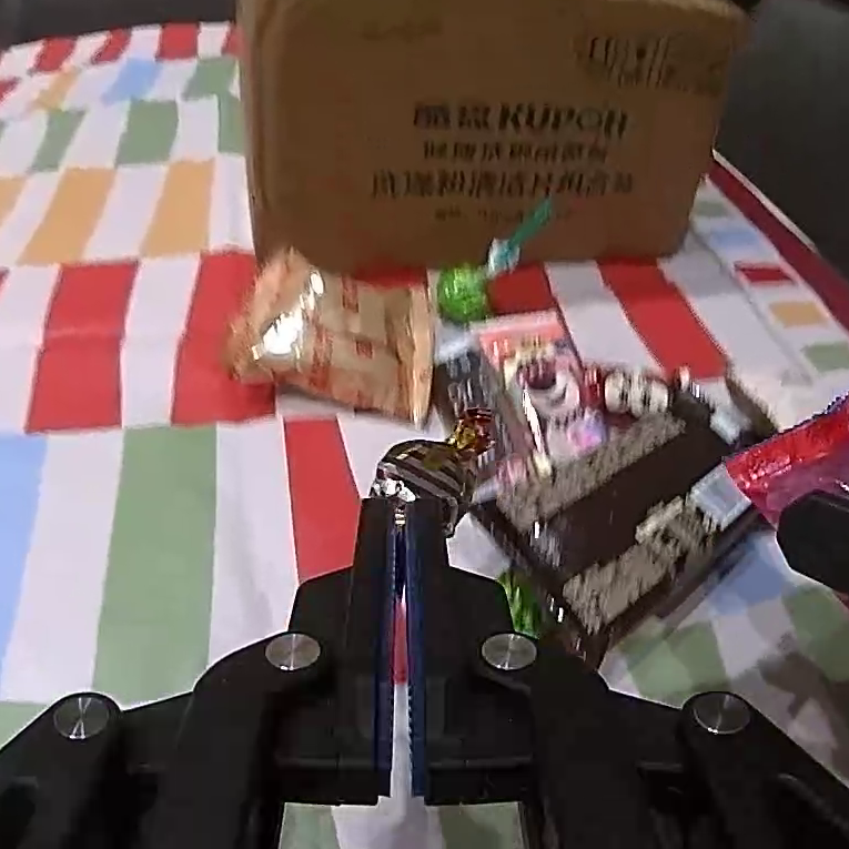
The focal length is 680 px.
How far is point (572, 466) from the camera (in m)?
0.207
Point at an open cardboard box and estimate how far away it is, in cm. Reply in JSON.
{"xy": [472, 110], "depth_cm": 27.9}
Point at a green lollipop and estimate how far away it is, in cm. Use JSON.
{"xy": [464, 292], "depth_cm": 30.1}
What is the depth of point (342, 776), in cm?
6.6
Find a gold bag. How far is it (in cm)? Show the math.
Pixel: (333, 342)
Endpoints: (240, 315), (432, 354)
Size in the image = sqrt((432 - 240)^2 + (354 - 315)^2) = 196 px
Actual size ≈ 8.0 cm
Distance from the camera = focal length * actual size / size in the image = 680 * 8.0 / 196 = 27.8 cm
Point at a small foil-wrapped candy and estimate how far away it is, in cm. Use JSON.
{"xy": [436, 465], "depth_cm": 15.3}
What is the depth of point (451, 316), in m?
0.309
